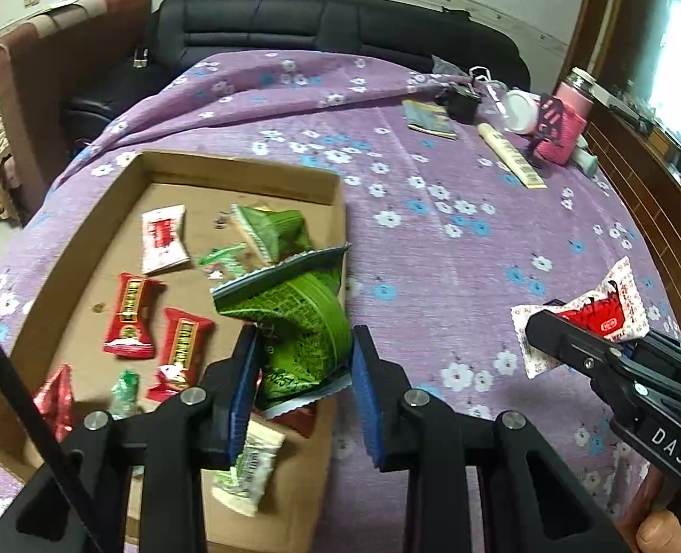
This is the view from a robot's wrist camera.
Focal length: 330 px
(1) Distance, the red wrappers at (130, 324) to the green packet at (301, 329) in centimeters?
Solution: 14.9 cm
(2) Distance, the cardboard tray at (39, 308) to the surface at (109, 417) in centimeters?
Solution: 17.5 cm
(3) Distance, the surface at (238, 143) to the surface at (352, 93) in centimeters?
Solution: 20.9 cm
(4) Distance, the surface at (451, 173) to the surface at (517, 83) in centimeters?
Solution: 137.8 cm
(5) Distance, the surface at (408, 74) to the surface at (240, 498) in centimeters?
Solution: 68.2 cm
